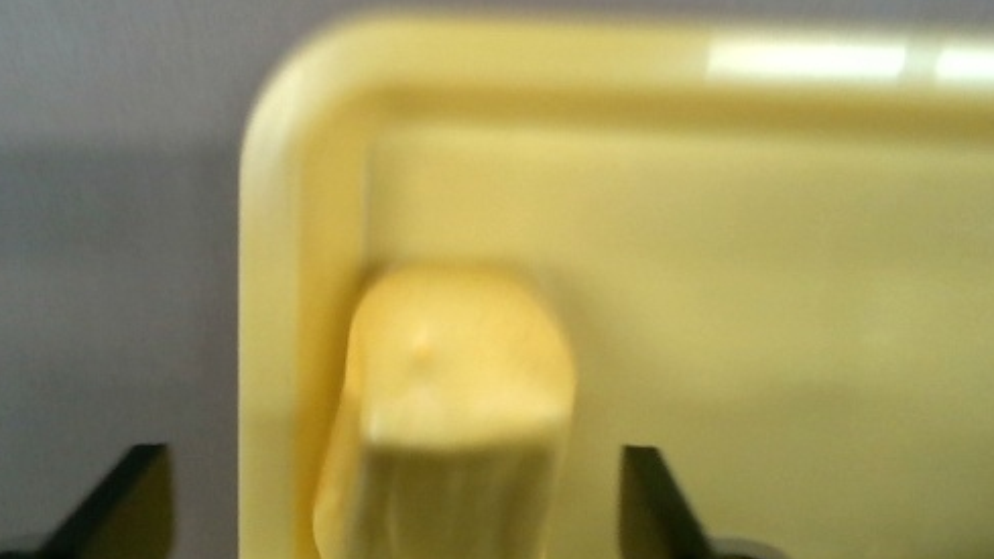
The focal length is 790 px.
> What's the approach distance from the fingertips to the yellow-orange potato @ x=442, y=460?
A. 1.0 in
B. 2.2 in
A
